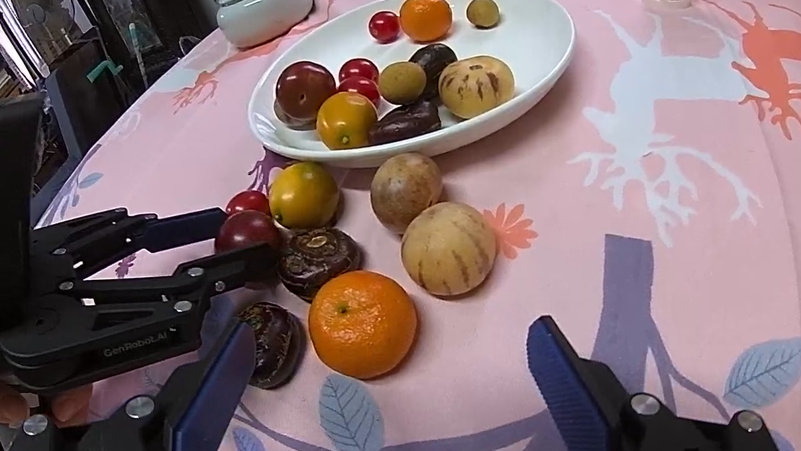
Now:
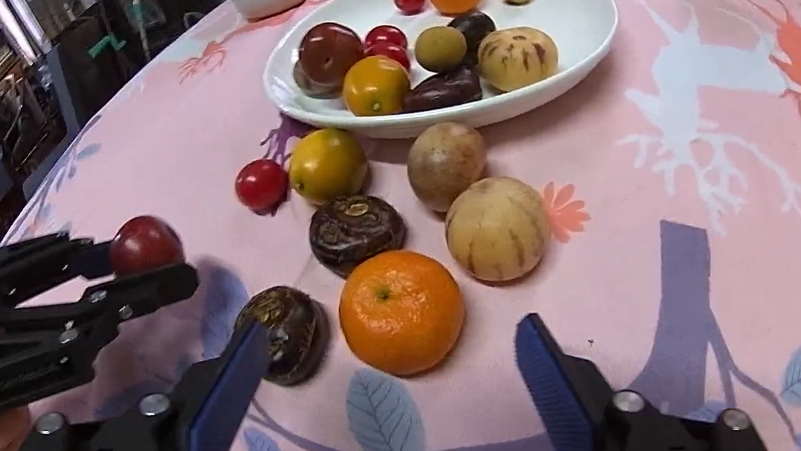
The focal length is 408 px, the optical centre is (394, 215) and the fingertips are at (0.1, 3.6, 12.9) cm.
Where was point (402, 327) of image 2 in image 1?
[358, 337]
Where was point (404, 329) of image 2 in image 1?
[360, 339]
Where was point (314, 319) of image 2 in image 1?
[290, 330]
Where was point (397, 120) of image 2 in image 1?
[362, 152]
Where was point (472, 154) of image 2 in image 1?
[426, 182]
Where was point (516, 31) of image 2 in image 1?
[474, 61]
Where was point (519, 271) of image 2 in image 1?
[466, 286]
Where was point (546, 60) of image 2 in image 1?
[499, 88]
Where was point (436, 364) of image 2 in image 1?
[391, 369]
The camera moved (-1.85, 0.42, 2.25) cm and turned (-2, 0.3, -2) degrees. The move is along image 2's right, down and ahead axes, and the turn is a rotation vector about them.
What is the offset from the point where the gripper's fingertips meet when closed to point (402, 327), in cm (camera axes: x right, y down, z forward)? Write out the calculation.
In image 1: (358, 337)
Lens distortion: small
Corrected for the turn = (358, 337) rotated by (2, -0.3, 2) degrees = (352, 320)
Parallax in x = 352 - 402 = -50 px
Pixels from centre = 352 - 394 = -42 px
Depth = (focal length * move right - pixels from centre * move ahead) / parallax = (408 * (-1.85) - (-42) * 2.25) / (-50) = (-754.8 - (-94.5)) / (-50) = -660.3 / (-50) = 13.2 cm
Right of the camera = (x - centre x) * depth / focal length = (402 - 394) * 13.2 / 408 = 0.3 cm
Down from the camera = (y - centre y) * depth / focal length = (327 - 215) * 13.2 / 408 = 3.6 cm
From the fingertips = (right, down, depth) - fingertips = (0.3, 3.6, 13.2) - (0.1, 3.6, 12.9) = (0.2, 0.0, 0.3) cm
Is that point where the fingertips would close? yes
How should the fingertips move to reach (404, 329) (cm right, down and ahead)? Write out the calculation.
In image 1: (360, 339)
Lens distortion: small
Corrected for the turn = (360, 339) rotated by (2, -0.3, 2) degrees = (354, 322)
Parallax in x = 354 - 404 = -50 px
Pixels from centre = 354 - 394 = -40 px
Depth = (focal length * move right - pixels from centre * move ahead) / parallax = (408 * (-1.85) - (-40) * 2.25) / (-50) = (-754.8 - (-90)) / (-50) = -664.8 / (-50) = 13.3 cm
Right of the camera = (x - centre x) * depth / focal length = (404 - 394) * 13.3 / 408 = 0.3 cm
Down from the camera = (y - centre y) * depth / focal length = (329 - 215) * 13.3 / 408 = 3.7 cm
From the fingertips = (right, down, depth) - fingertips = (0.3, 3.7, 13.3) - (0.1, 3.6, 12.9) = (0.2, 0.1, 0.4) cm
Is that point where the fingertips would close? yes
